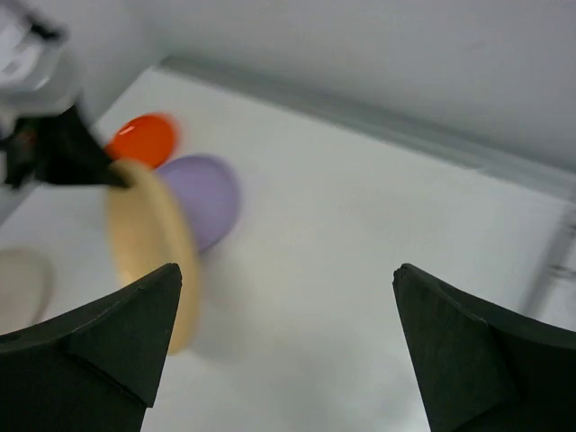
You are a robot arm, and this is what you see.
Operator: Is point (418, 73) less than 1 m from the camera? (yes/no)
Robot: yes
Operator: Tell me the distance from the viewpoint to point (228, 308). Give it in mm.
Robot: 505 mm
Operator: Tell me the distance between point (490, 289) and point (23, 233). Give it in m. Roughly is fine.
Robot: 0.80 m
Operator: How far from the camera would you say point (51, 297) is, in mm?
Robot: 586 mm
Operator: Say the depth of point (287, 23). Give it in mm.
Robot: 570 mm
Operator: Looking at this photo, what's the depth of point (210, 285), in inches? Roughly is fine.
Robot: 21 in
